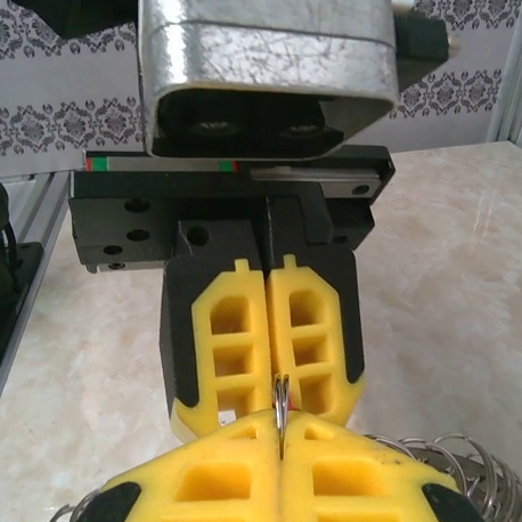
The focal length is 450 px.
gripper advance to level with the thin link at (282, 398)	2 centimeters
